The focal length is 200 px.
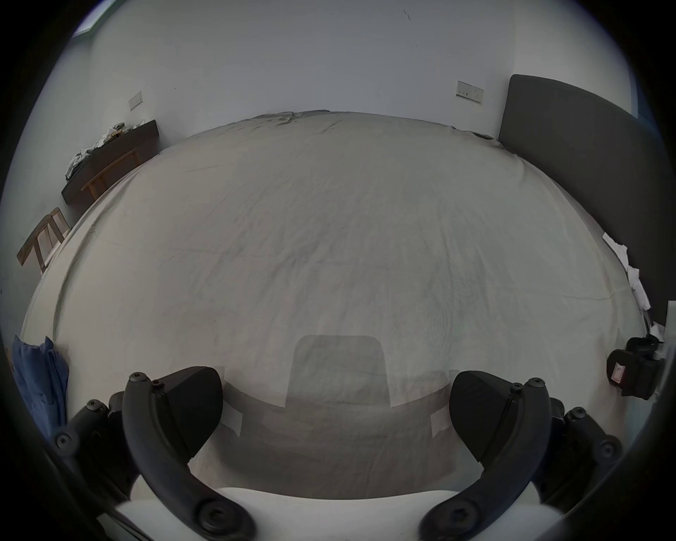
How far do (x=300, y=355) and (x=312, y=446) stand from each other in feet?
0.146

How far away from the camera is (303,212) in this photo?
6.85 inches

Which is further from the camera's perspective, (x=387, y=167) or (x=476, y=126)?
(x=476, y=126)

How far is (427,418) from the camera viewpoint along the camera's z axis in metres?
0.068

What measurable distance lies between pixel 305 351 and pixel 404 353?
0.165 ft

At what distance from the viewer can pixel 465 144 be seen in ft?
1.600

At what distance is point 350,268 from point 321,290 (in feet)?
0.082

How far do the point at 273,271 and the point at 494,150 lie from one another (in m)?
0.880

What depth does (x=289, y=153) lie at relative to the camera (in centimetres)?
30.3

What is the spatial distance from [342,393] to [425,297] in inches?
2.94

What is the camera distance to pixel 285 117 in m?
0.706

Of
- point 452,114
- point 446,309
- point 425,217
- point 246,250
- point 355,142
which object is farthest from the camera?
point 452,114

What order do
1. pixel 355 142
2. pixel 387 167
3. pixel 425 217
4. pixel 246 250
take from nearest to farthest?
1. pixel 246 250
2. pixel 425 217
3. pixel 387 167
4. pixel 355 142

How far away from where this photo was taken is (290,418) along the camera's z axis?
72 mm

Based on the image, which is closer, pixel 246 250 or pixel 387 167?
pixel 246 250

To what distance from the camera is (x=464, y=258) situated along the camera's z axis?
139 mm

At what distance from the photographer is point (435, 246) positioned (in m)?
0.147

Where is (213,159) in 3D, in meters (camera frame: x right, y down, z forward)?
(-0.267, -0.238, 0.330)

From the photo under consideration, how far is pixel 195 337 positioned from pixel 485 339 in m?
0.174

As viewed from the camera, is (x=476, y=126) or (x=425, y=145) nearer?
(x=425, y=145)

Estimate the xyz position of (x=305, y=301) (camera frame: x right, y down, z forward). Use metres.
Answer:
(-0.019, 0.018, 0.115)

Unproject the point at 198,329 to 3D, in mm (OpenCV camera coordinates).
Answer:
(-84, 35, 99)

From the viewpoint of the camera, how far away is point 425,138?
446mm
